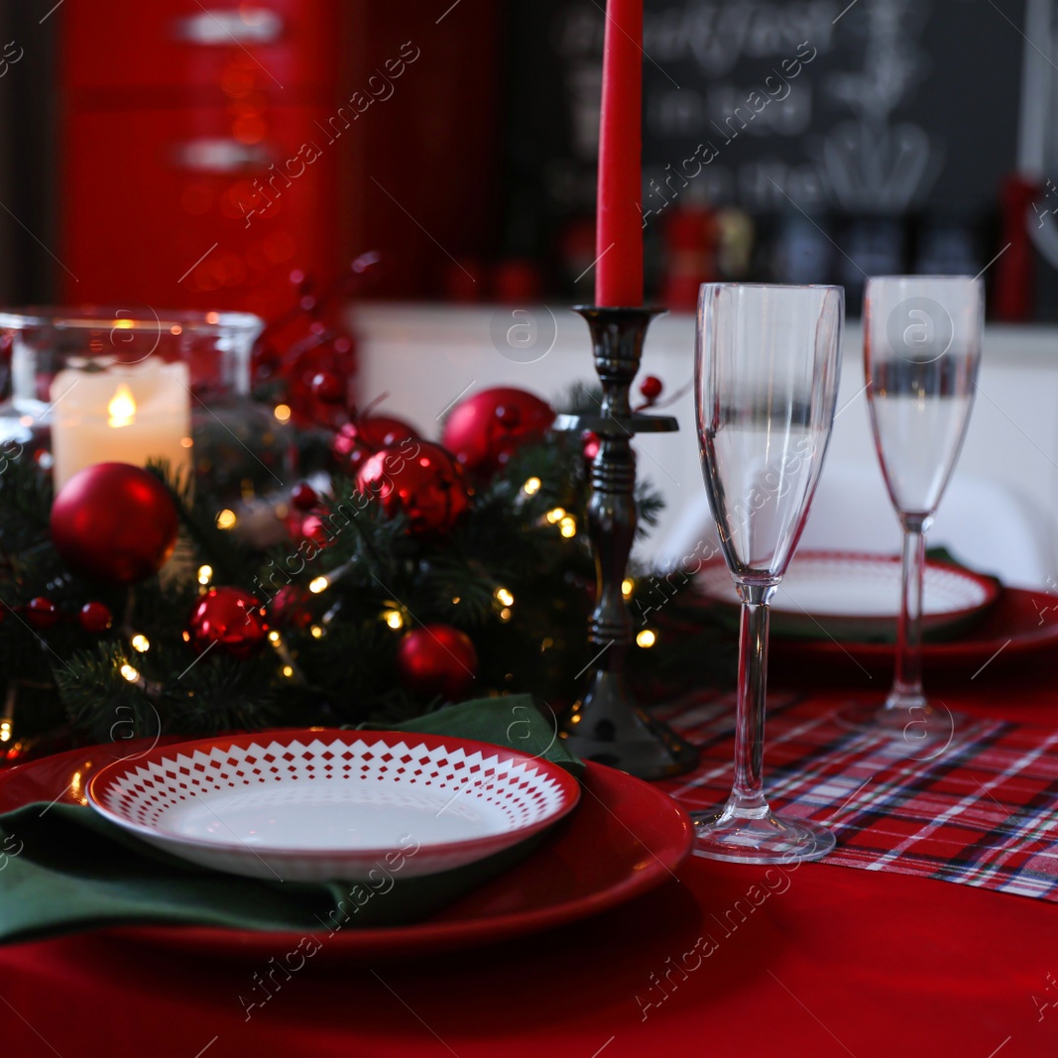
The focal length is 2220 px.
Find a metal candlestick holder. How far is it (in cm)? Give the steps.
Position in the image: (613, 542)
Edges: (613, 308), (623, 768)
Size in the image = √((623 - 613)² + (768 - 308)²) = 460 px
Real size ≈ 22.2 cm
Depth = focal length × real size / size in the image = 2220 × 22.2 / 460 = 107.1 cm
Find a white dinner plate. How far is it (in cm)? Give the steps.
Position in the image: (332, 803)
Edges: (89, 803), (575, 803)
Size in the image = 575 - 89 = 486 px
Real size ≈ 20.0 cm
Depth = focal length × real size / size in the image = 2220 × 20.0 / 486 = 91.4 cm
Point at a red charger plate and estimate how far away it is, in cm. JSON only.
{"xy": [497, 911], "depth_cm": 83.8}
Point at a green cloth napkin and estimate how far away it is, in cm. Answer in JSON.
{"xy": [178, 890], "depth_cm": 84.1}
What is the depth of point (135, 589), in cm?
114.3
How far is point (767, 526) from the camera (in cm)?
93.5
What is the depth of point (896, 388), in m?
1.159
